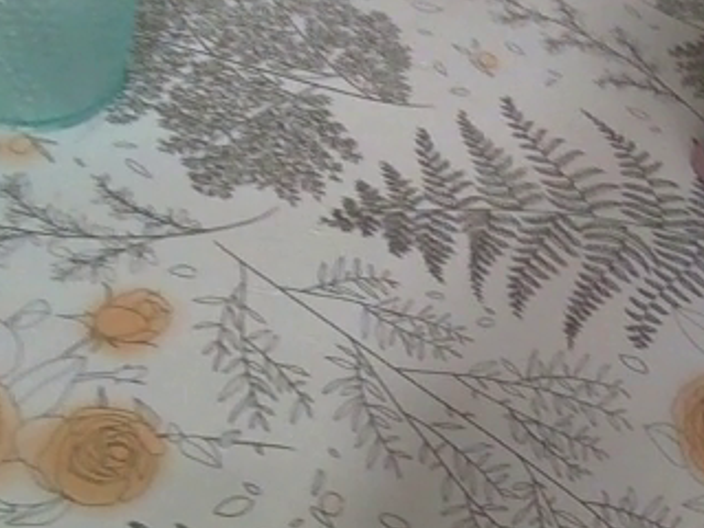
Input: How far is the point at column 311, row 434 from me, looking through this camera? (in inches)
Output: It's 8.8 in away.
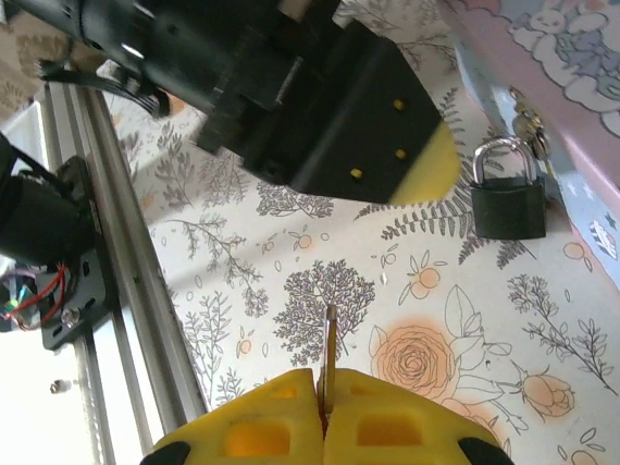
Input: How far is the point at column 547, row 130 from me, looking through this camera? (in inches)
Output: It's 6.1 in away.
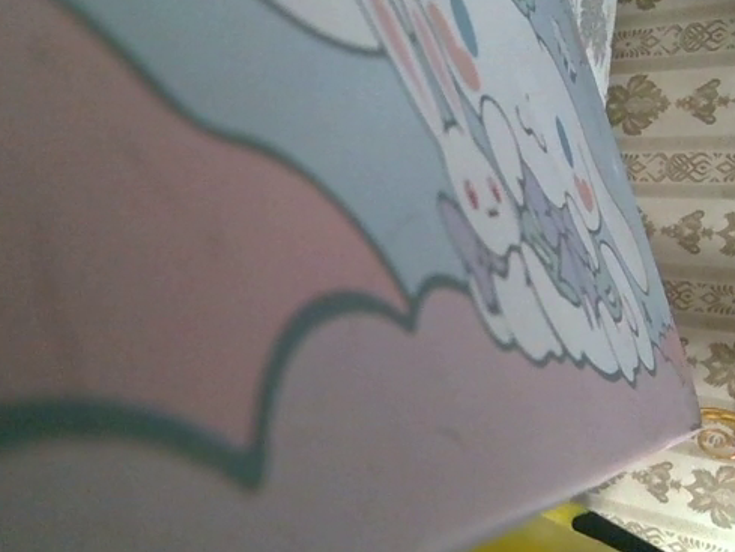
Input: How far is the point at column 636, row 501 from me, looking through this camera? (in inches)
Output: It's 25.8 in away.
